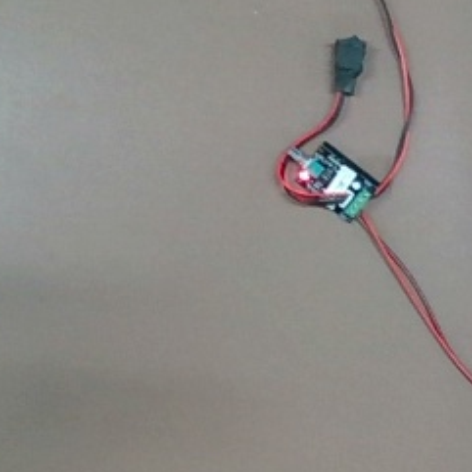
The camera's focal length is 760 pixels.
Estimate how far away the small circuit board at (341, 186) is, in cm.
52.3
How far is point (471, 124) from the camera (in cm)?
53.1
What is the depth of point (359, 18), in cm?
52.6
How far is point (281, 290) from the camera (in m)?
0.541
